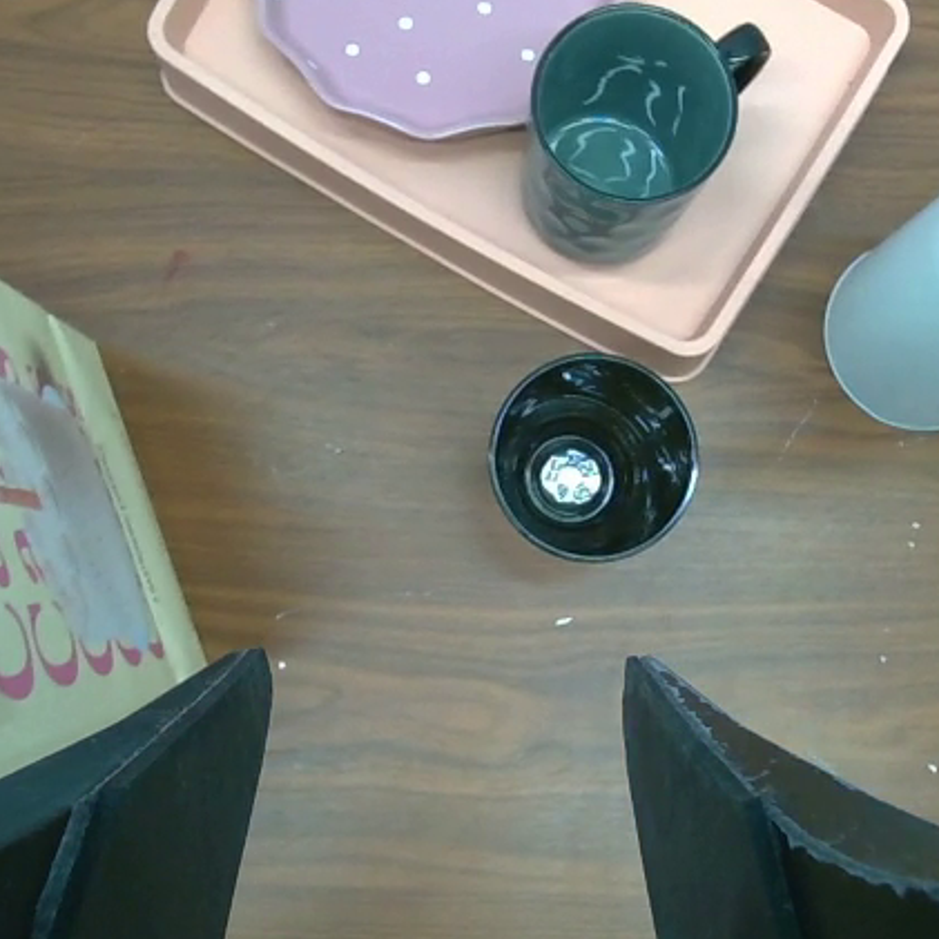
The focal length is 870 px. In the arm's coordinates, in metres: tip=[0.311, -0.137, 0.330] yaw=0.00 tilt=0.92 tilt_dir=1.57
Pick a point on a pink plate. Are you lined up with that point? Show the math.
Pink plate: at (424, 61)
Spot straight below the gripper: (467, 622)
Error right in the picture ~ -0.023 m
Error up in the picture ~ 0.290 m
Picture right, in the arm's axes = (cos(yaw), sin(yaw)) = (cos(0.00), sin(0.00)) = (1.000, 0.000)
Picture up, in the arm's axes = (-sin(yaw), cos(yaw)) = (0.000, 1.000)
Move = error right * picture right + error up * picture up = -0.023 * (1.000, 0.000) + 0.290 * (0.000, 1.000) = (-0.023, 0.290) m
New position = tip + move = (0.311, -0.137) + (-0.023, 0.290) = (0.288, 0.153) m
Length of the move = sqrt((-0.023)**2 + 0.290**2) = 0.291 m
Lined up (within 0.02 m)? 0.291 >= 0.02, so no
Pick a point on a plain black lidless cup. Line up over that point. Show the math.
Plain black lidless cup: at (634, 88)
Spot straight below the gripper: (467, 622)
Error right in the picture ~ 0.079 m
Error up in the picture ~ 0.254 m
Picture right, in the arm's axes = (cos(yaw), sin(yaw)) = (cos(0.00), sin(0.00)) = (1.000, 0.000)
Picture up, in the arm's axes = (-sin(yaw), cos(yaw)) = (0.000, 1.000)
Move = error right * picture right + error up * picture up = 0.079 * (1.000, 0.000) + 0.254 * (0.000, 1.000) = (0.079, 0.254) m
New position = tip + move = (0.311, -0.137) + (0.079, 0.254) = (0.390, 0.117) m
Length of the move = sqrt(0.079**2 + 0.254**2) = 0.266 m
Already lined up (within 0.02 m)? 0.266 >= 0.02, so no
